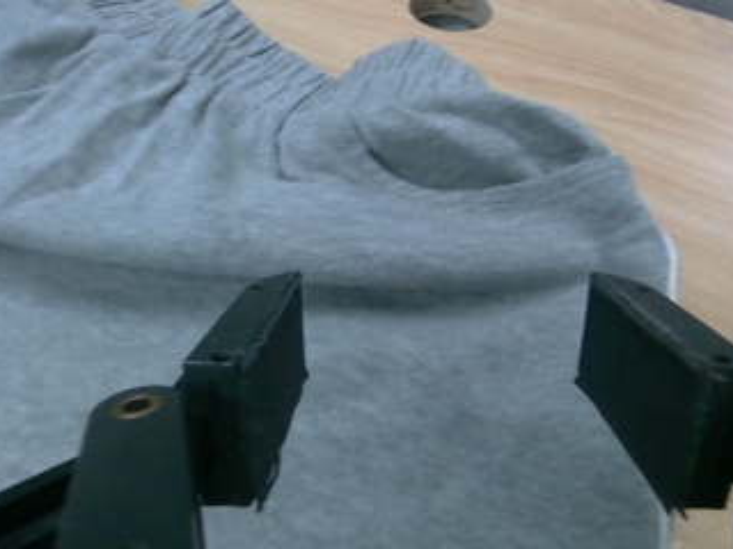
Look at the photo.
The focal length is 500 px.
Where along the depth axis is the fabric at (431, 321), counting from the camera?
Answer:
6.3 in
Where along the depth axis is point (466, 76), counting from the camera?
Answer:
7.9 in
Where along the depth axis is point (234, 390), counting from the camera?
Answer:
2.7 in
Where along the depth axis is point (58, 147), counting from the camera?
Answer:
7.5 in
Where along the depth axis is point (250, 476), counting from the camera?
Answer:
2.8 in
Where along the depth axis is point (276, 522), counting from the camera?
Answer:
5.2 in
